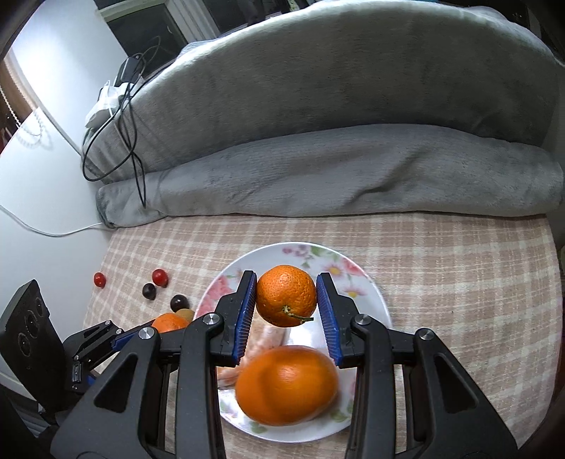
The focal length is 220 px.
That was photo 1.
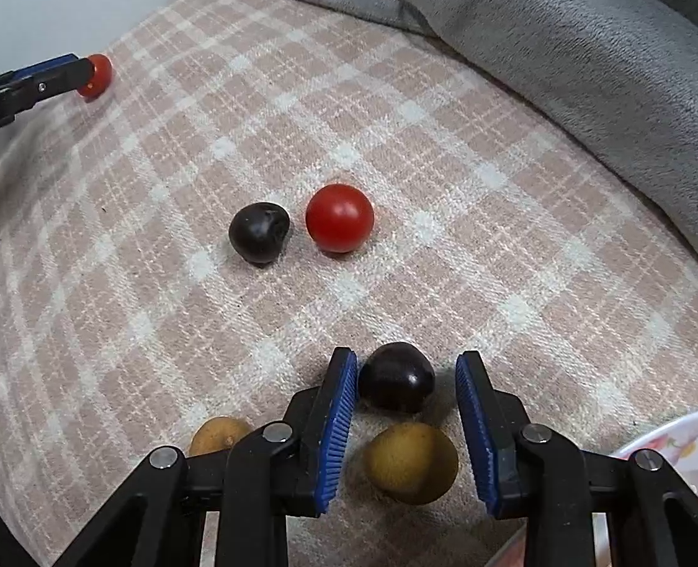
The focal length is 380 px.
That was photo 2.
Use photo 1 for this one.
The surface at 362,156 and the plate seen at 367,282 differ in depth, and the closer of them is the plate seen at 367,282.
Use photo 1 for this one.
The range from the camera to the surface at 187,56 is 17.9 centimeters.
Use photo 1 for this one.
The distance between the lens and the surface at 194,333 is 6.8 centimeters.
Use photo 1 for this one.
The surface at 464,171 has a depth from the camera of 15.1 centimeters.
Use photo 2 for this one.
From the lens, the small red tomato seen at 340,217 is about 13.3 centimeters away.
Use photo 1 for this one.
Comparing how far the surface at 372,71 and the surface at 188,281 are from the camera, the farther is the surface at 188,281.
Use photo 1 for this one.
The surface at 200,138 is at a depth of 26.0 centimeters.
